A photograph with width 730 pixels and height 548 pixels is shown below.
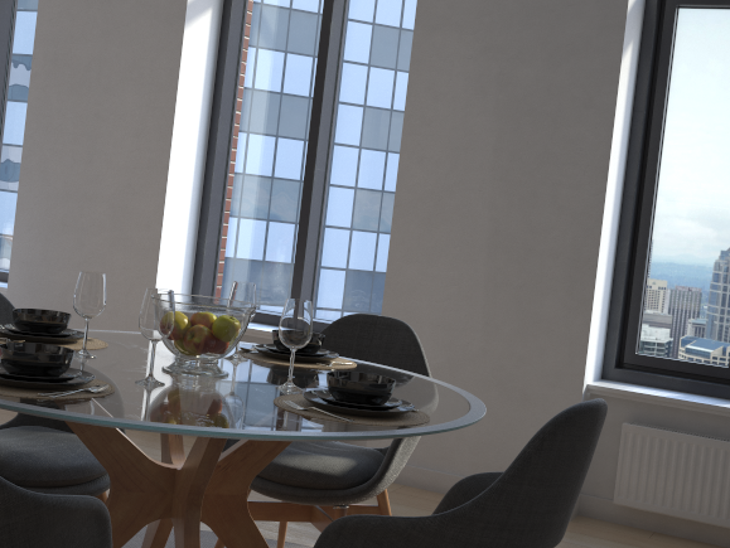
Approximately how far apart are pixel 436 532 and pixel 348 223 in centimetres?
388

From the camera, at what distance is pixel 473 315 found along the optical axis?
16.9 feet

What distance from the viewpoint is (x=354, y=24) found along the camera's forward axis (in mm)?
5914

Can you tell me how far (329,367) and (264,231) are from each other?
299 centimetres

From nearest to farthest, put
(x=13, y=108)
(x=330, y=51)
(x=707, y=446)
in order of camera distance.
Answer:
(x=707, y=446), (x=330, y=51), (x=13, y=108)

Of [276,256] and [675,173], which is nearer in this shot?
[675,173]

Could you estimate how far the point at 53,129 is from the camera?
6.17 metres

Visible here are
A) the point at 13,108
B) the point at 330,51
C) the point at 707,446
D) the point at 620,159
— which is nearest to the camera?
the point at 707,446

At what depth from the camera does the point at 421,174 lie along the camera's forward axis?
17.2ft

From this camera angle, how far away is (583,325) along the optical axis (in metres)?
4.93

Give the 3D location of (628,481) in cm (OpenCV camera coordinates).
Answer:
(114, 90, 489)

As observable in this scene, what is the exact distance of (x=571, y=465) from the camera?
7.39 feet

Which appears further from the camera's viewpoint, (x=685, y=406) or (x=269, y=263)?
(x=269, y=263)

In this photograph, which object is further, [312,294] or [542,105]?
[312,294]

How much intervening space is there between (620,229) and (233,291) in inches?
102

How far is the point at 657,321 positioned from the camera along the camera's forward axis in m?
5.25

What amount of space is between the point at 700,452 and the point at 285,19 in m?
3.14

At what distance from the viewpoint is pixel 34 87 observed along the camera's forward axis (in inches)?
245

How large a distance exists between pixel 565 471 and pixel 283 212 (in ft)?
13.2

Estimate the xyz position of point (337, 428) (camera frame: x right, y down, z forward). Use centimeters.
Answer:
(-6, 32, 231)

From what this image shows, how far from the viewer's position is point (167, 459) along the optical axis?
2972mm

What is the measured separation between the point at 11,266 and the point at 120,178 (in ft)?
2.88

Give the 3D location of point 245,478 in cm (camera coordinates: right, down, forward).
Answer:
(-31, 53, 292)
